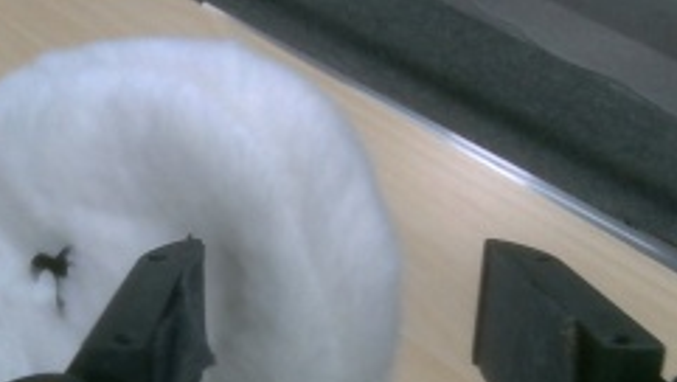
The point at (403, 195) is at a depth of 33 centimeters.
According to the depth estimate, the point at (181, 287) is 8 centimeters from the camera.
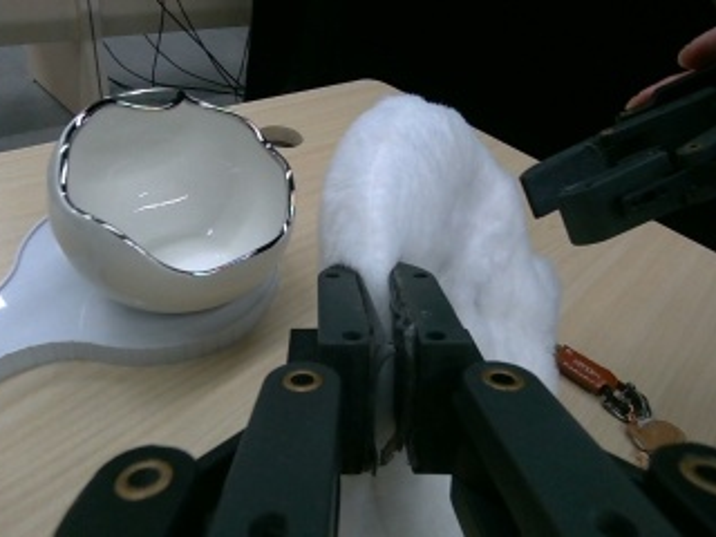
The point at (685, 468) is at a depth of 6 centimeters.
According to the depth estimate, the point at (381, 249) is 12 centimeters from the camera.
